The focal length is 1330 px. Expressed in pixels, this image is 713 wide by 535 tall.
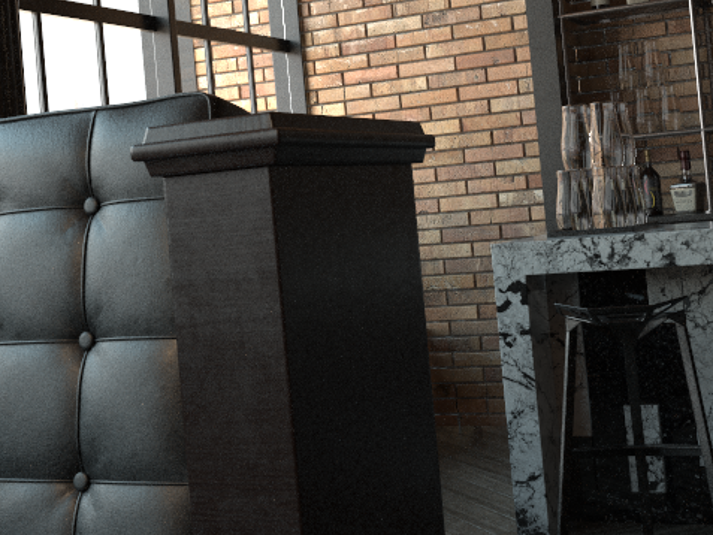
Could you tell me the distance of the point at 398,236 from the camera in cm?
178

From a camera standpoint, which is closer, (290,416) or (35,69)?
(290,416)

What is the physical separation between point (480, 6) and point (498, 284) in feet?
7.69

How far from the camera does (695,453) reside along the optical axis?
148 inches

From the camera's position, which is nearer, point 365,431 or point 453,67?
point 365,431

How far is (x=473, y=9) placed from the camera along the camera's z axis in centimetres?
609

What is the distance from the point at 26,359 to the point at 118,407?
16 cm

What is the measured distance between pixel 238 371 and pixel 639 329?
2.60m

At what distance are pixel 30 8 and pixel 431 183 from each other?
2.32 meters

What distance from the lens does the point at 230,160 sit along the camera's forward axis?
145cm

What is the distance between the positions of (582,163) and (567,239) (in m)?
0.39

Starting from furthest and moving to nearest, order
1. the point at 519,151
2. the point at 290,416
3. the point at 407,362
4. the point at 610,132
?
the point at 519,151 → the point at 610,132 → the point at 407,362 → the point at 290,416

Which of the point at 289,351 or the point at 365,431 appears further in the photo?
the point at 365,431

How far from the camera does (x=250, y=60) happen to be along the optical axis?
608 centimetres

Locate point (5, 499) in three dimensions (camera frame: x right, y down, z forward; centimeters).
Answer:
(-45, 29, 167)

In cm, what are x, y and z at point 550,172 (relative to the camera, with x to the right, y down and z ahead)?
(87, -43, 600)

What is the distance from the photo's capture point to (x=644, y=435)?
13.7 feet

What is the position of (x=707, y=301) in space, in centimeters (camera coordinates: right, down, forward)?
(105, 10, 407)

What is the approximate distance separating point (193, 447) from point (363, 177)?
0.41 m

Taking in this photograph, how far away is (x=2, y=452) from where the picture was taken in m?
1.68

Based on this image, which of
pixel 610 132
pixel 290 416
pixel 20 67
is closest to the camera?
pixel 290 416

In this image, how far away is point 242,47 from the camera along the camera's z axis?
6038mm

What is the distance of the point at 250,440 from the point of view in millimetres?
1485
